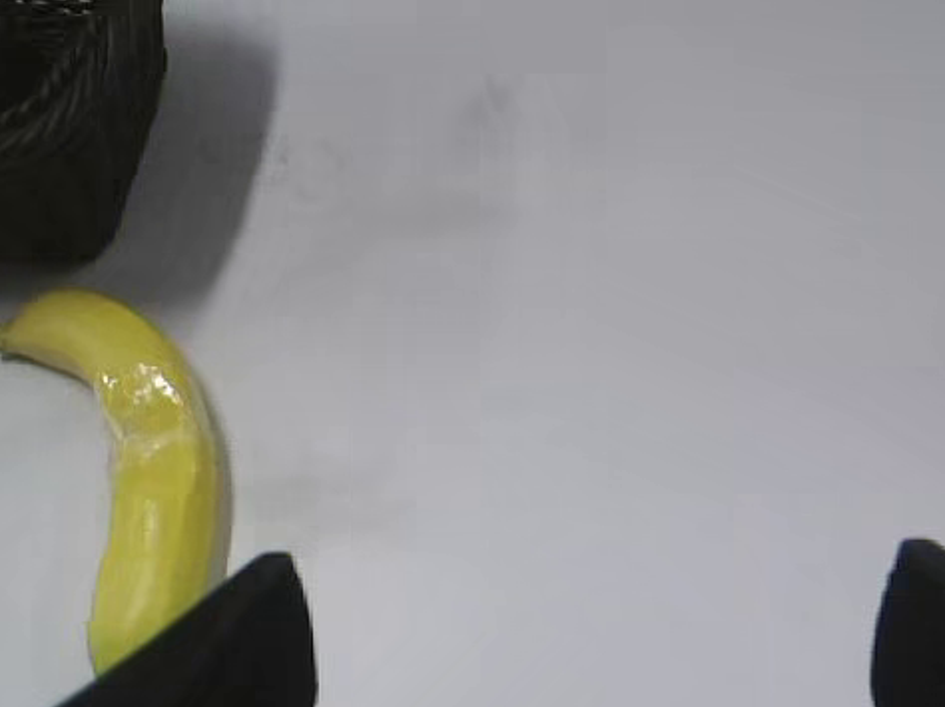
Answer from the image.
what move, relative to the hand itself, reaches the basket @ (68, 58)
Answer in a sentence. To bring the fingertips to the basket @ (68, 58), the gripper must move 195mm left, 46mm up and 302mm forward.
